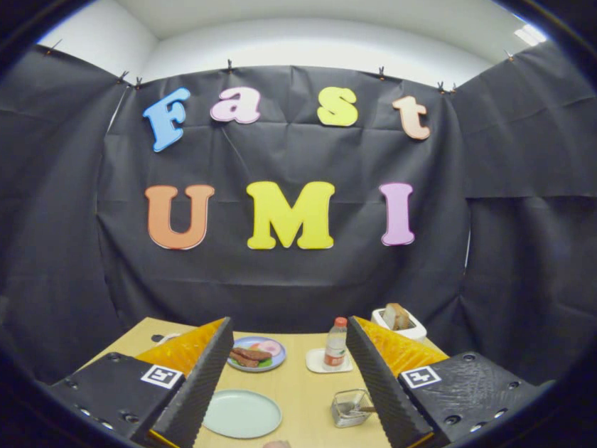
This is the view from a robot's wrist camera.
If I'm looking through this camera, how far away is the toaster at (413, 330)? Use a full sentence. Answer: The camera is separated from the toaster at (413, 330) by 49.1 cm.
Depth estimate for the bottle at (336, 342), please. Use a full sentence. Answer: The image puts the bottle at (336, 342) at a depth of 51.6 cm.
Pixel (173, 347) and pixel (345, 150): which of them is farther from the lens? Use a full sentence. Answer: For pixel (173, 347) versus pixel (345, 150), the deeper object is pixel (345, 150).
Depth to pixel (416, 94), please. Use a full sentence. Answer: The depth at pixel (416, 94) is 90.0 cm.
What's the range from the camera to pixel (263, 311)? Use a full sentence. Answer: Pixel (263, 311) has a depth from the camera of 87.8 cm.
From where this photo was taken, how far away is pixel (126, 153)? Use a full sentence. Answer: Pixel (126, 153) has a depth from the camera of 80.2 cm.
